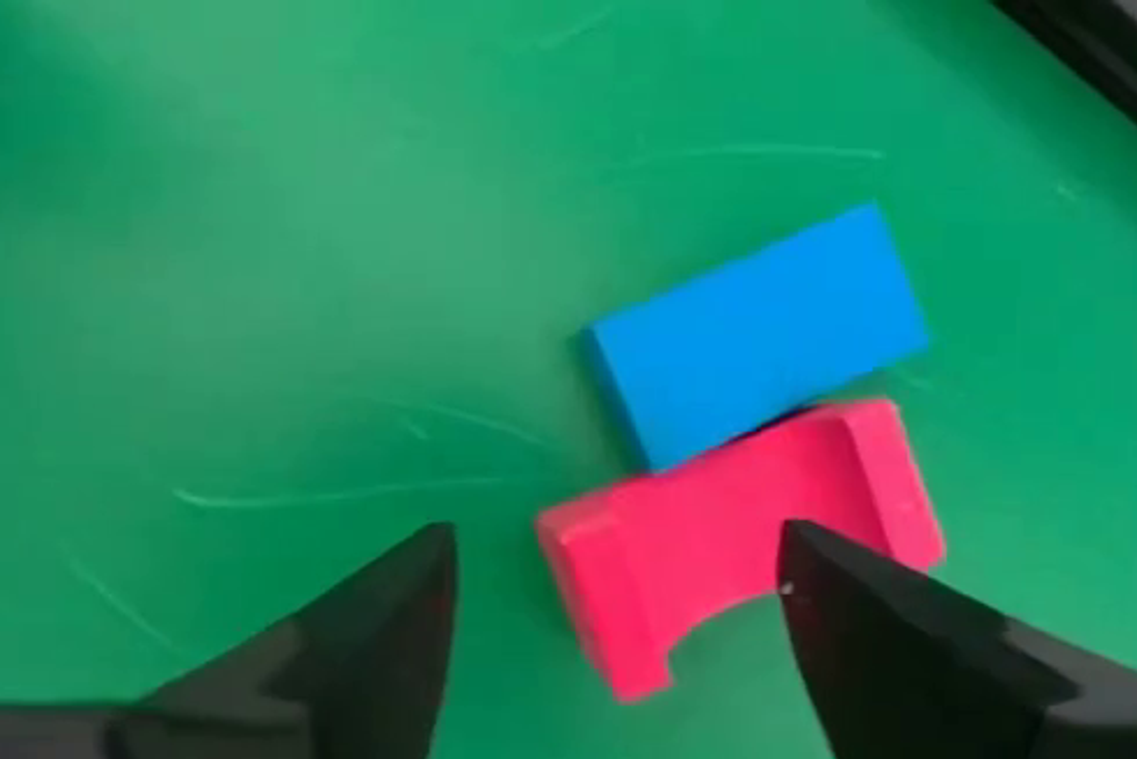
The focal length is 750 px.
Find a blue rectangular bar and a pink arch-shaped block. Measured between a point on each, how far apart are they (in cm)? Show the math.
Blue rectangular bar: at (752, 330), depth ≈ 13.3 cm
Pink arch-shaped block: at (736, 539), depth ≈ 13.2 cm
Gap in the image plane ≈ 3.7 cm
Depth gap = 13.3 − 13.2 = 0.1 cm
Straight-line distance = √(gap in the image plane² + depth gap²) = √(3.7² + 0.1²) = 3.7 cm
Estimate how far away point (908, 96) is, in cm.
15.6
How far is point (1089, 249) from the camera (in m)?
0.161
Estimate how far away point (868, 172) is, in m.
0.155
